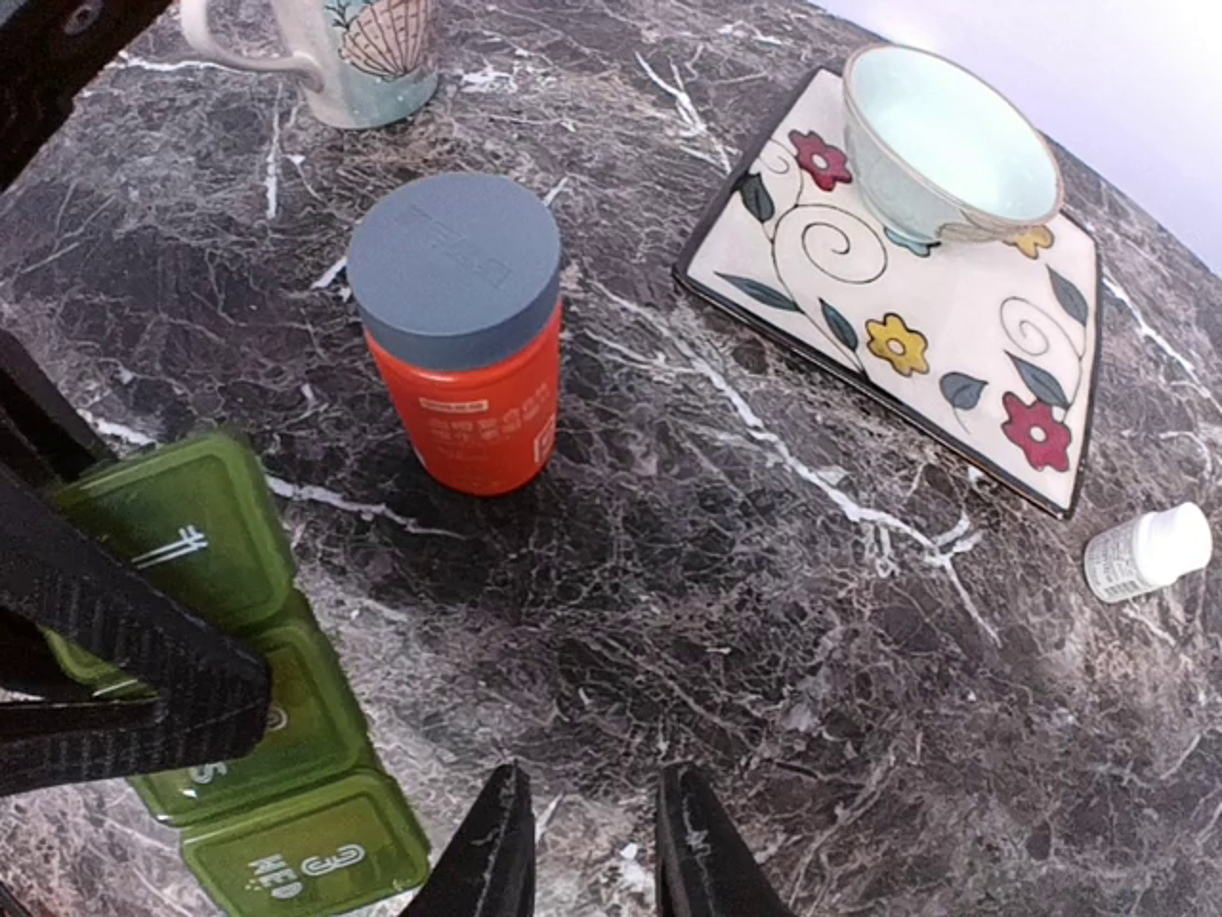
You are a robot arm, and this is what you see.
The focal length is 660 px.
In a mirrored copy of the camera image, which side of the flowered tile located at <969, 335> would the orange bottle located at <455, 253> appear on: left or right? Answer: right
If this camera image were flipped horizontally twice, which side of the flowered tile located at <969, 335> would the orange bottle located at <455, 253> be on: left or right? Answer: left
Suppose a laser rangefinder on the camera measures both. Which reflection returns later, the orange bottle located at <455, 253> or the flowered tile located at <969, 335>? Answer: the flowered tile
